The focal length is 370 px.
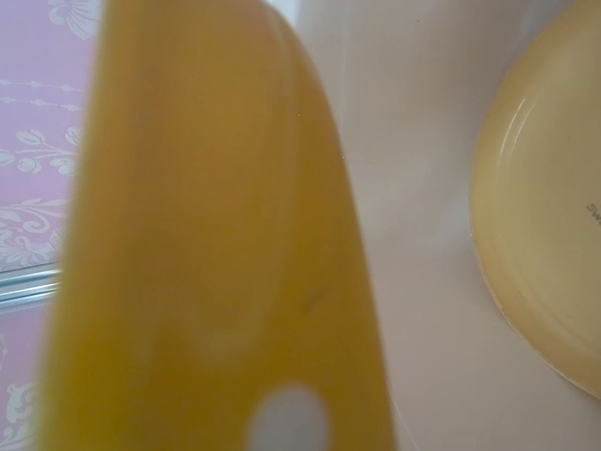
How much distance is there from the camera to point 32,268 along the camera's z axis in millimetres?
487

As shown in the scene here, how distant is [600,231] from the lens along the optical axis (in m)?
0.206

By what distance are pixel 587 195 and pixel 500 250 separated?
0.058m

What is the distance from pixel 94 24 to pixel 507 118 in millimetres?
303

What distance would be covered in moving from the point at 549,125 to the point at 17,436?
58.0 centimetres

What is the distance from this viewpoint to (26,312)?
485mm

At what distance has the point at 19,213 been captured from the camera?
0.413 meters

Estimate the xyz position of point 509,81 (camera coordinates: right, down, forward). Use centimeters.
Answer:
(13.1, -8.4, 23.3)

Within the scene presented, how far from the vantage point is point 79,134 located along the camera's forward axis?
0.358 m

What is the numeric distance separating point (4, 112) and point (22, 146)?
0.119ft

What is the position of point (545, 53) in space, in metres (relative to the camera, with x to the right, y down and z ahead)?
(0.140, -0.091, 0.212)

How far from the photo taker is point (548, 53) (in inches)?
8.25

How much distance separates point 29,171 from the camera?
37.4 cm

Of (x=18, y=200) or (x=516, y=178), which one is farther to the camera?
(x=18, y=200)

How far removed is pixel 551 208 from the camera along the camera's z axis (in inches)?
8.93

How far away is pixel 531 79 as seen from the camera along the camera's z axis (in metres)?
0.220

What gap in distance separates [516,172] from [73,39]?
0.336 meters

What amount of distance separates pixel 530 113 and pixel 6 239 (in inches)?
21.21

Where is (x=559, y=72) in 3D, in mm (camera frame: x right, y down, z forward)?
(145, -80, 208)

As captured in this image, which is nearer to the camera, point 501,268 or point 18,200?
point 501,268
